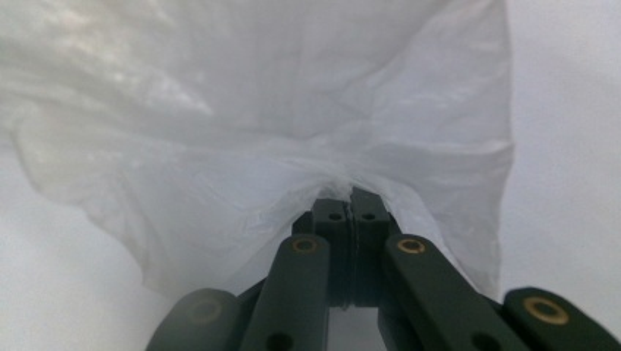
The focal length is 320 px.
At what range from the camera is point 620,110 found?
0.13 metres

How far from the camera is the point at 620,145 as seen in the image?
0.13 meters

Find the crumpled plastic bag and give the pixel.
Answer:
(257, 146)
